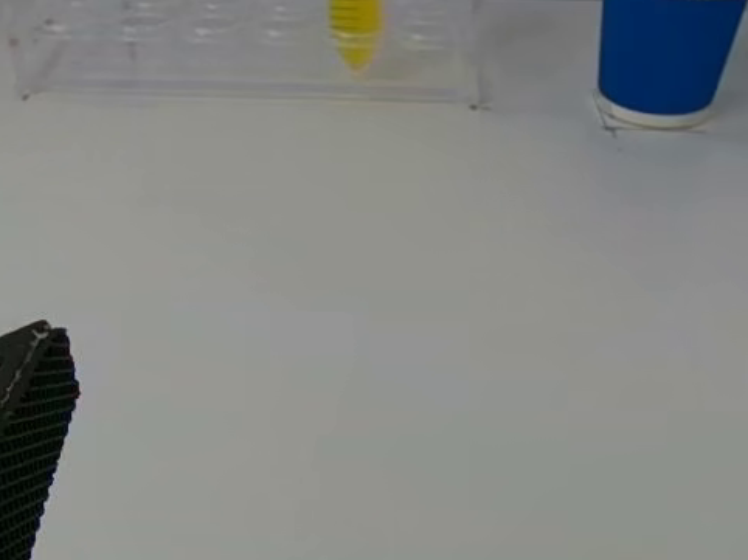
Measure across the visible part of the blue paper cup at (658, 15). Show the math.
Physical size ~ 6.3 cm
Edges: (603, 12), (739, 20)
Apparent size = sqrt((739 - 603)**2 + (20 - 12)**2) = 136 px
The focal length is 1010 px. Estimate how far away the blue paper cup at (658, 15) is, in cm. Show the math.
Depth = focal length * physical size / apparent size = 1010 * 6.3 / 136 = 46.8 cm
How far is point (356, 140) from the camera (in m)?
0.482
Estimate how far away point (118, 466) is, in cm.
30.4
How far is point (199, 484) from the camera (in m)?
0.298
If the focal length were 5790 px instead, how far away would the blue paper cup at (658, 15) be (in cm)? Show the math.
Depth = focal length * physical size / apparent size = 5790 * 6.3 / 136 = 268.2 cm
